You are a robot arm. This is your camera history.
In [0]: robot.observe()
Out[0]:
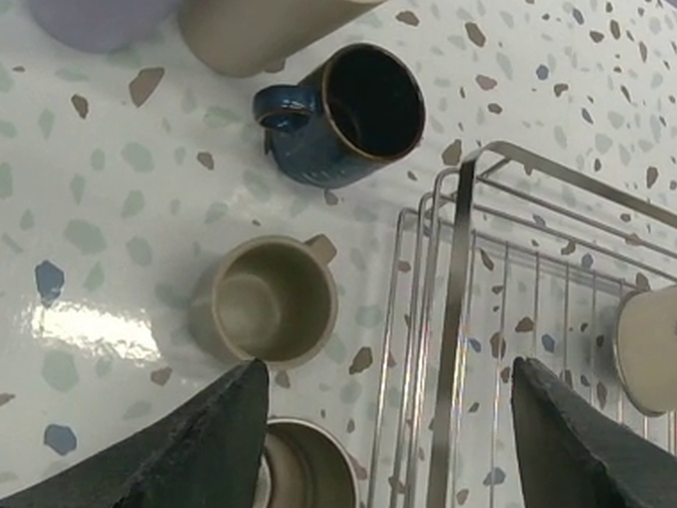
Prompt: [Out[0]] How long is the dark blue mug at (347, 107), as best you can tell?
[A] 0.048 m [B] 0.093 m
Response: [B]

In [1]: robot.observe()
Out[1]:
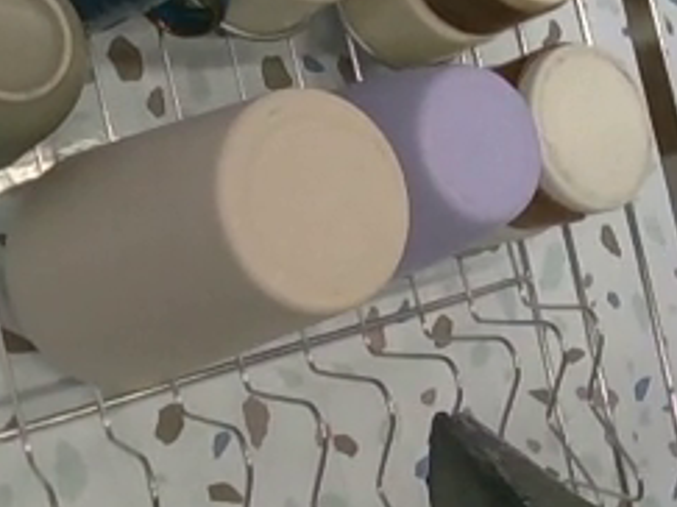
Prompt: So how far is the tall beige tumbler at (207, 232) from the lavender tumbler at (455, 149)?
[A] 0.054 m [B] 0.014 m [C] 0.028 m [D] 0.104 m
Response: [D]

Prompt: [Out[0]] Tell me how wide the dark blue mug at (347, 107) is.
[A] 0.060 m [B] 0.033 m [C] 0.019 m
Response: [A]

